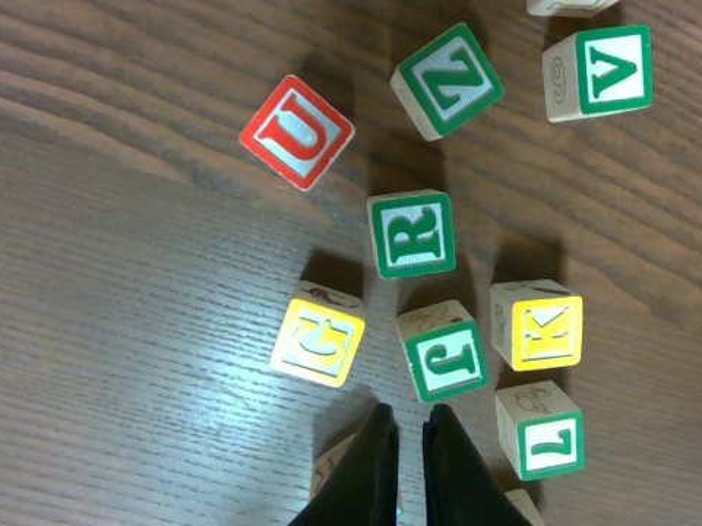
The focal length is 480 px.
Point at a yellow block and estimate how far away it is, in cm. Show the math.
Position in the image: (321, 333)
Opposite edges: (281, 331), (353, 356)
Apparent span = sqrt((353 - 281)^2 + (356 - 331)^2) = 76 px
Actual span: about 2.9 cm
Distance = focal length * actual span / apparent span = 480 * 2.9 / 76 = 18.3 cm
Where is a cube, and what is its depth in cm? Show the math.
Position in the image: (597, 65)
Opposite edges: (544, 79), (651, 66)
Apparent span = sqrt((651 - 544)^2 + (79 - 66)^2) = 108 px
Actual span: about 4.0 cm
Distance = focal length * actual span / apparent span = 480 * 4.0 / 108 = 17.8 cm
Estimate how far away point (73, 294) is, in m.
0.196
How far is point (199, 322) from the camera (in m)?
0.205
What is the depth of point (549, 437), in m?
0.204
